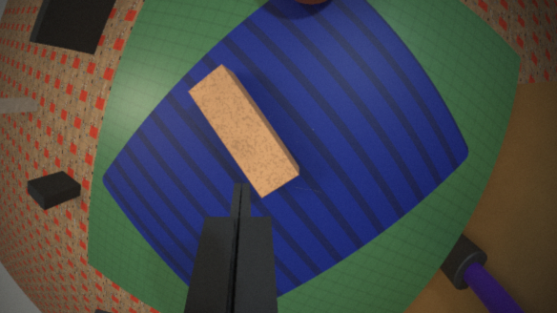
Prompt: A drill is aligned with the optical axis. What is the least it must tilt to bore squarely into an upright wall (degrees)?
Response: 81

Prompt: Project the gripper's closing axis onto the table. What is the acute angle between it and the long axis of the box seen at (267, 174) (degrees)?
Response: 56

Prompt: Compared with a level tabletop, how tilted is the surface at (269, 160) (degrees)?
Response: 0

